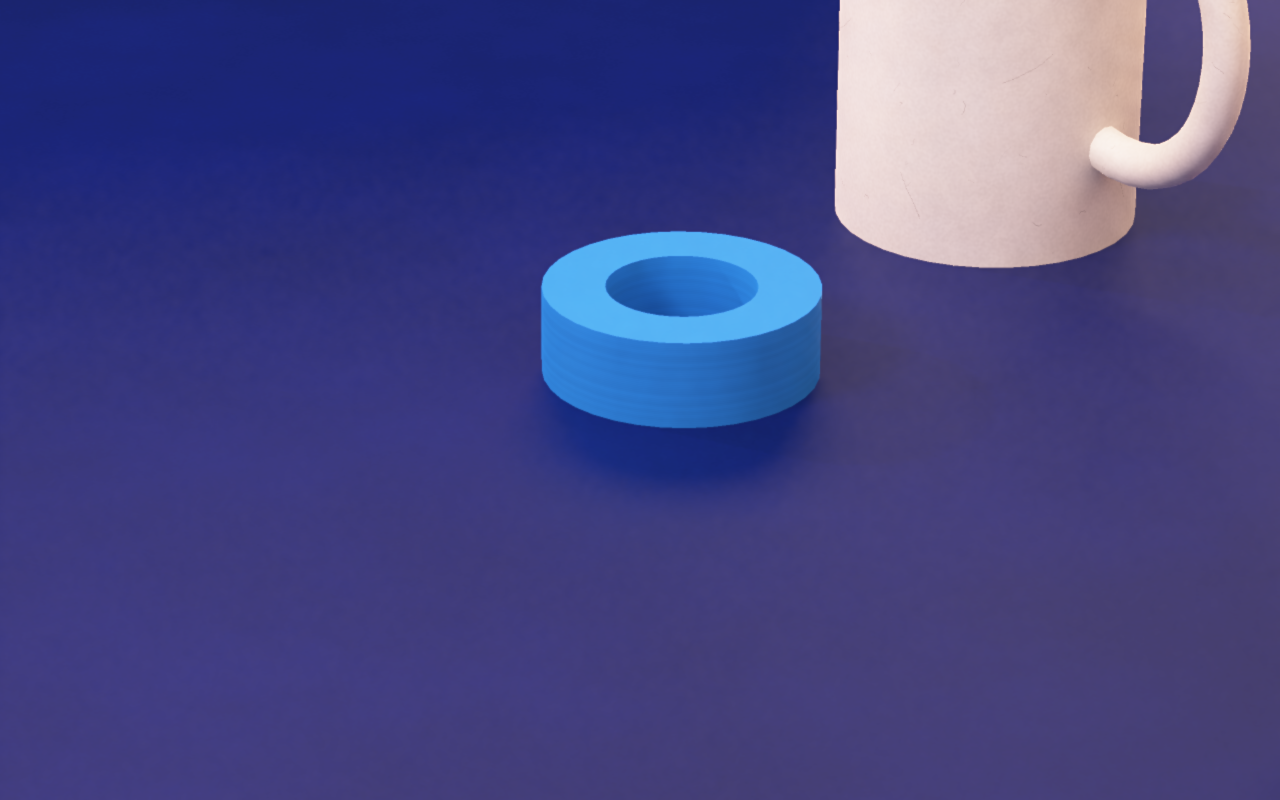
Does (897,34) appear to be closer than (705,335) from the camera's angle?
No

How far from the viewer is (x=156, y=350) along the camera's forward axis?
96.9 centimetres

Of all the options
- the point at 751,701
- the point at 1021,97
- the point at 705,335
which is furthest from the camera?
the point at 1021,97

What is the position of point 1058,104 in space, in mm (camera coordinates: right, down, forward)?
(91, -64, 998)

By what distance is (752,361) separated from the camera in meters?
0.933

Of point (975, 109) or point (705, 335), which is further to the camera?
point (975, 109)

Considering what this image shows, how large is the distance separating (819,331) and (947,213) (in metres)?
0.069

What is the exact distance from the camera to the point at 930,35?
993mm

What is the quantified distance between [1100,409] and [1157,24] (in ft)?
0.764

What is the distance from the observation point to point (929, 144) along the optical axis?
1004mm

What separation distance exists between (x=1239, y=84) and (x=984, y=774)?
8.90 inches

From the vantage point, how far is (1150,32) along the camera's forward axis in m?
1.149

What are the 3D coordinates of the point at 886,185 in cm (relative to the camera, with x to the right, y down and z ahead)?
(5.5, -4.8, 101.4)

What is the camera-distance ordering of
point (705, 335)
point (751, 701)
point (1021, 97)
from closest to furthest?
point (751, 701) < point (705, 335) < point (1021, 97)

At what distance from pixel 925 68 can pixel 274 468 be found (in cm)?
17.9

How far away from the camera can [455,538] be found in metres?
0.890

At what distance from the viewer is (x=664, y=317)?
0.939m

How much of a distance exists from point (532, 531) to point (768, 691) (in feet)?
0.258

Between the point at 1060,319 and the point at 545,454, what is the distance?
0.129 meters

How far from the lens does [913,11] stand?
993 millimetres

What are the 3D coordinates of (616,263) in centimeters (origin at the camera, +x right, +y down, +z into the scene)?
(-0.5, -2.9, 96.5)

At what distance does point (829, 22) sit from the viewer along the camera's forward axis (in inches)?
45.43
